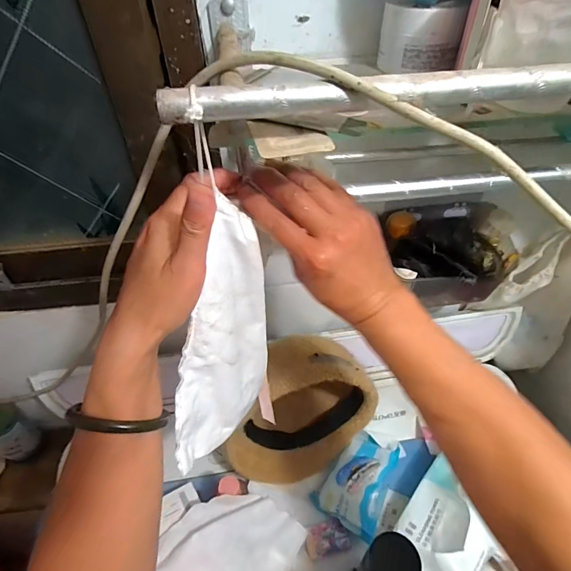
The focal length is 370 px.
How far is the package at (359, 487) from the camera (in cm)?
57.0
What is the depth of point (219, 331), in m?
0.300
